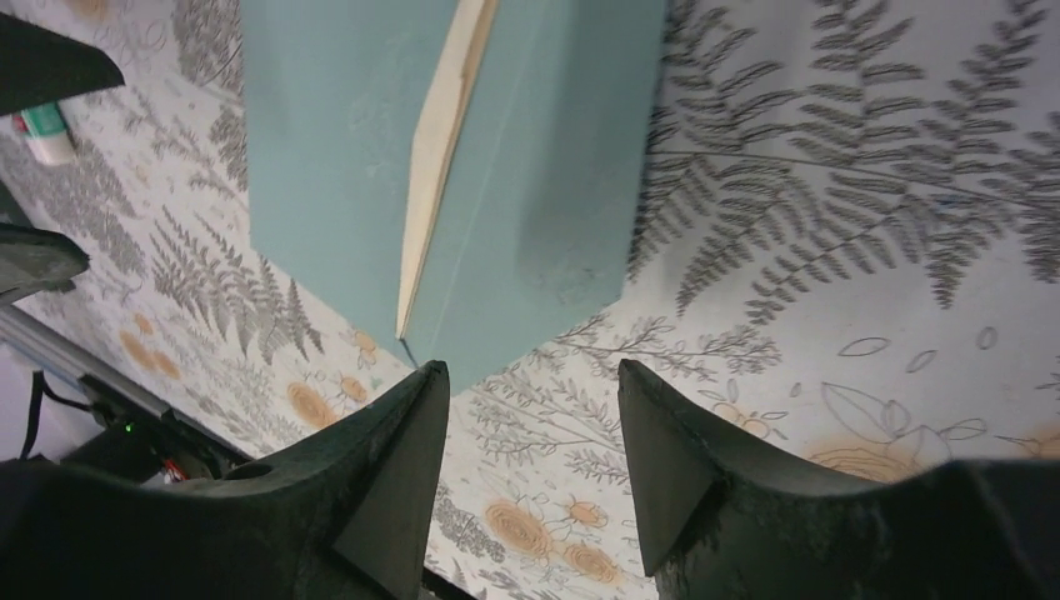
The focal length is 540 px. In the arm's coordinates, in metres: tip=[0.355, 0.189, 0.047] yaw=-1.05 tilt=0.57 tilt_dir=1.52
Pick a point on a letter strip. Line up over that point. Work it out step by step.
Letter strip: at (439, 150)
Going straight down, the gripper lands at: (595, 296)
Error right in the picture ≈ -0.058 m
Error up in the picture ≈ 0.042 m
Picture right, in the arm's axes = (cos(yaw), sin(yaw)) = (cos(-1.05), sin(-1.05)) = (0.498, -0.867)
Picture up, in the arm's axes = (-sin(yaw), cos(yaw)) = (0.867, 0.498)
Move = error right · picture right + error up · picture up = -0.058 · (0.498, -0.867) + 0.042 · (0.867, 0.498) = (0.008, 0.071) m
New position = tip + move = (0.355, 0.189) + (0.008, 0.071) = (0.363, 0.260) m
Distance to move = √(0.008² + 0.071²) = 0.071 m
Lined up to begin with (within 0.02 m)? 0.071 ≥ 0.02, so no
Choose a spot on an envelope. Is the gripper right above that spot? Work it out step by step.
Envelope: at (325, 164)
Going straight down, the gripper lands at: (595, 296)
Error right in the picture ≈ -0.116 m
Error up in the picture ≈ 0.029 m
Picture right, in the arm's axes = (cos(yaw), sin(yaw)) = (cos(-1.05), sin(-1.05)) = (0.498, -0.867)
Picture up, in the arm's axes = (-sin(yaw), cos(yaw)) = (0.867, 0.498)
Move = error right · picture right + error up · picture up = -0.116 · (0.498, -0.867) + 0.029 · (0.867, 0.498) = (-0.033, 0.115) m
New position = tip + move = (0.355, 0.189) + (-0.033, 0.115) = (0.322, 0.304) m
Distance to move = √((-0.033)² + 0.115²) = 0.120 m
Lined up (within 0.02 m)? 0.120 ≥ 0.02, so no
